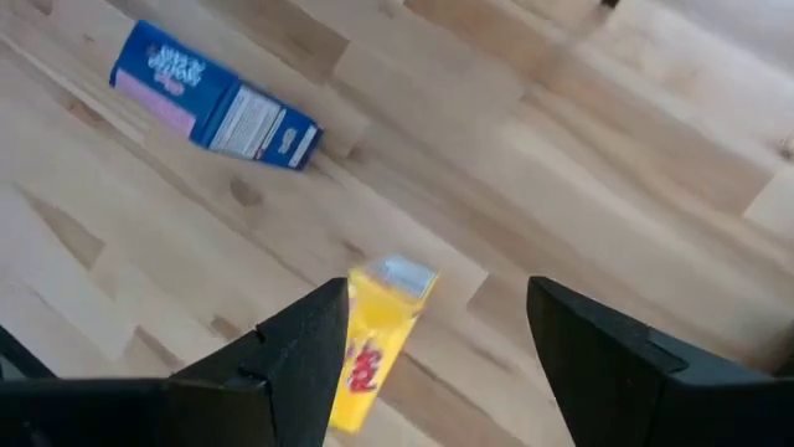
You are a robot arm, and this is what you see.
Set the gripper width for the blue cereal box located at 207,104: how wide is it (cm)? Probably around 4.0 centimeters.
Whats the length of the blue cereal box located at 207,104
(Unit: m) It's 0.131 meters long.
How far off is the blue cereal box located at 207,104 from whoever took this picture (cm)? Approximately 20.8 centimeters.
